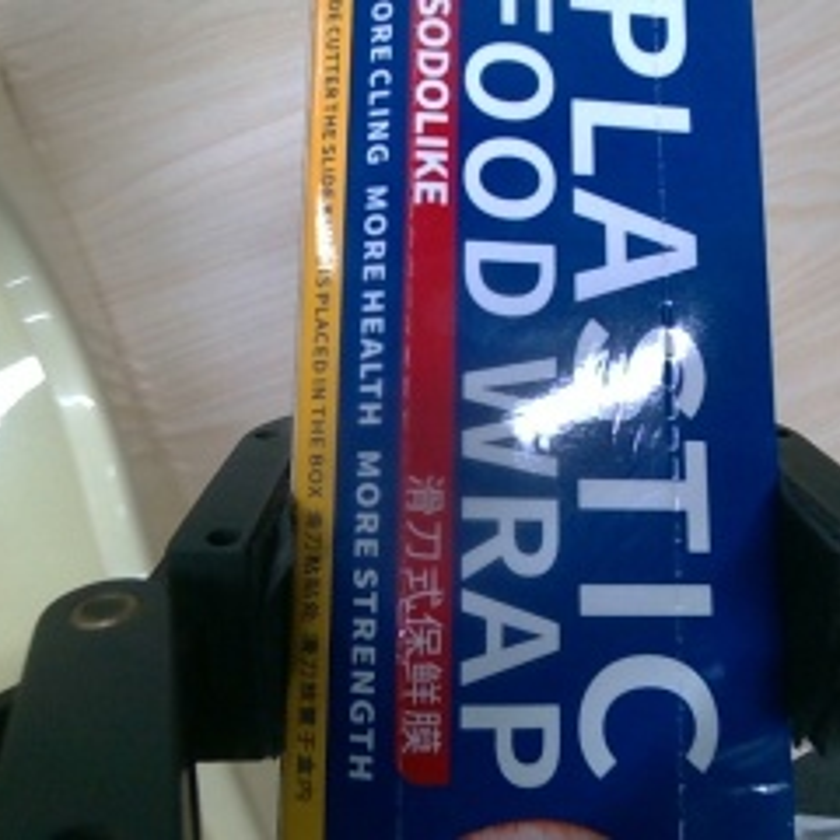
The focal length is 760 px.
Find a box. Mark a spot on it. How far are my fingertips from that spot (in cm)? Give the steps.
Where the fingertips would meet: pixel (502, 470), depth ≈ 11.4 cm
Box: pixel (533, 691), depth ≈ 7.9 cm
Ahead = object depth - fingertip depth = 7.9 - 11.4 = -3.5 cm
Right of the fingertips ≈ 0.0 cm
Down from the fingertips ≈ 2.1 cm
Distance = √(ahead² + right² + down²) = √((-3.5)² + 0.0² + 2.1²) = 4.1 cm
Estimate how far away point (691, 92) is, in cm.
9.3
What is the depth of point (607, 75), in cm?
9.3
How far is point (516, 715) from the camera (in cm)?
7.9
